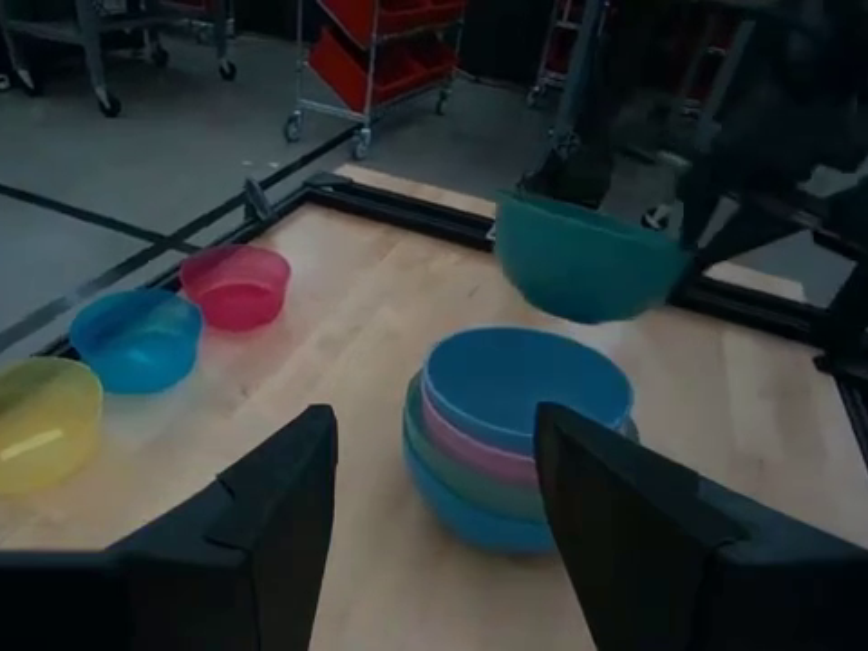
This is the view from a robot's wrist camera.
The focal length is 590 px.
Question: Along the gripper's forward direction, how far do the fingertips have left to the small blue bowl near (490,532)? A rough figure will do.
Answer: 0.22 m

Question: Say whether I should move up or down, in my camera's view, to point at the small blue bowl near (490,532).
Answer: down

Question: what's the forward distance to the teal bowl near (594,268) from the fingertips along the tool axis
A rough figure will do.
Answer: 0.27 m

Question: What's the image-vertical offset of the pink bowl near (510,467) from the gripper's line in the wrist camera? A rough figure will do.
Answer: 0.14 m down

